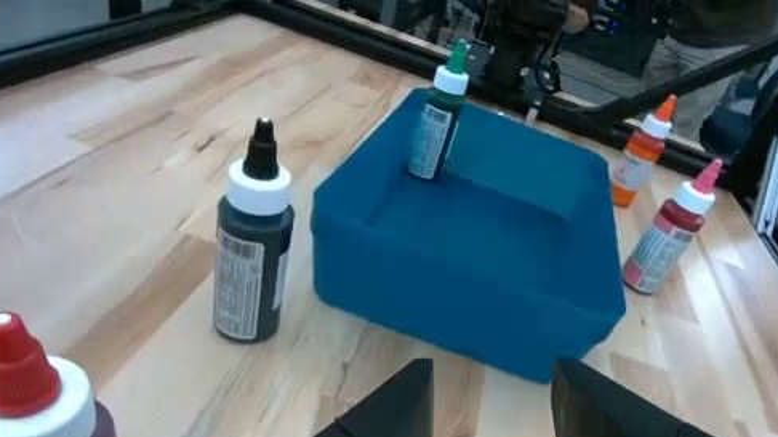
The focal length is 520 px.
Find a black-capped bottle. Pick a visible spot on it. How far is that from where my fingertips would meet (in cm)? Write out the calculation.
Where the fingertips would meet: pixel (498, 383), depth ≈ 11.0 cm
Black-capped bottle: pixel (252, 236), depth ≈ 23.8 cm
Forward = object depth − fingertip depth = 23.8 − 11.0 = 12.8 cm
Right of the fingertips ≈ -10.1 cm
Down from the fingertips ≈ -4.5 cm
Total distance = √(forward² + right² + down²) = √(12.8² + (-10.1)² + (-4.5)²) = 16.9 cm
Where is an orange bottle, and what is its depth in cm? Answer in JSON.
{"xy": [637, 156], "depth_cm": 54.2}
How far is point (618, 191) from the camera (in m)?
0.569
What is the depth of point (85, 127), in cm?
38.6
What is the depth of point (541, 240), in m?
0.459
